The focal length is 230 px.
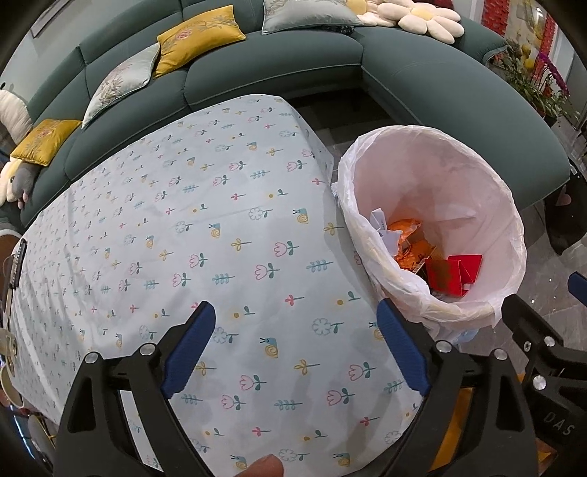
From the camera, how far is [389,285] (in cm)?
17.4

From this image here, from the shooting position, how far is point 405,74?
494 millimetres

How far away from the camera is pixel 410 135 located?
0.256m

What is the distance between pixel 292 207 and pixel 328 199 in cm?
4.1

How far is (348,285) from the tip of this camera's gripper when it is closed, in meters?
0.086

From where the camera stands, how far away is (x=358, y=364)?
0.559 ft

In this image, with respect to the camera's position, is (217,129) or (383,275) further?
(217,129)

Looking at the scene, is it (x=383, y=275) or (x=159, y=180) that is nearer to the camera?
(x=383, y=275)

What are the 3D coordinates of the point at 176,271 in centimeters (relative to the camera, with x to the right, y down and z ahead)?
(-13.2, 3.7, 22.8)

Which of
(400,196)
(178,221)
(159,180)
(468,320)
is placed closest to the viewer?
(468,320)

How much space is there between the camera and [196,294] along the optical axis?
214mm

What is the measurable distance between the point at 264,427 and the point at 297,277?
0.151 meters

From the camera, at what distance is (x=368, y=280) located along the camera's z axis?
7.99 inches

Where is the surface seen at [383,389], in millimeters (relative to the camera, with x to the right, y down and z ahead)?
(79, 134, 157)

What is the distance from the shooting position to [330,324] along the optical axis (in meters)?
0.189

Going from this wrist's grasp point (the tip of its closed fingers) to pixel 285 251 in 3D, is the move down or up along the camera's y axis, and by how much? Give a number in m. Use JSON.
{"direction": "up", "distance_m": 0.021}

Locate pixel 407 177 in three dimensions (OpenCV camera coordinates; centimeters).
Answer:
(18.5, -10.0, 32.6)

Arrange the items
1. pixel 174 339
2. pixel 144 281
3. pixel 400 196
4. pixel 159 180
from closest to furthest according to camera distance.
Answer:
pixel 174 339, pixel 144 281, pixel 159 180, pixel 400 196

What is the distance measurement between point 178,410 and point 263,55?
3.111 feet

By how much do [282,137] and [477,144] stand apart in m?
0.455

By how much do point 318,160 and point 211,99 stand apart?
639 mm

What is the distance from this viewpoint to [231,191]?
0.266m

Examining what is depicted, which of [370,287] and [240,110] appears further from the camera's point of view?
[240,110]

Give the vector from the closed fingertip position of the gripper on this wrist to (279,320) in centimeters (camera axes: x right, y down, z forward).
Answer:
(-1.3, 4.0, 6.5)

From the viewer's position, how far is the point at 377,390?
15.7 centimetres

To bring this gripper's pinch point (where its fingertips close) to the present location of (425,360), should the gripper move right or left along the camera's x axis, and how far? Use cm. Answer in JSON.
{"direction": "right", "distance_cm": 4.6}

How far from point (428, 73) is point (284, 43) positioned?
20.61 inches
